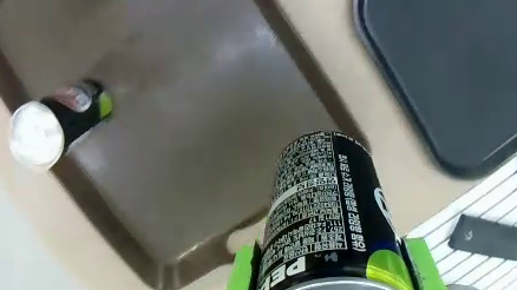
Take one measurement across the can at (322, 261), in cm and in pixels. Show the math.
Real span ≈ 4.4 cm
Edges: (260, 261), (404, 261)
Span in pixels = 404 - 260 = 144 px
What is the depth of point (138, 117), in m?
0.401
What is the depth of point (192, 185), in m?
0.427
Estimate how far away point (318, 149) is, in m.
0.179
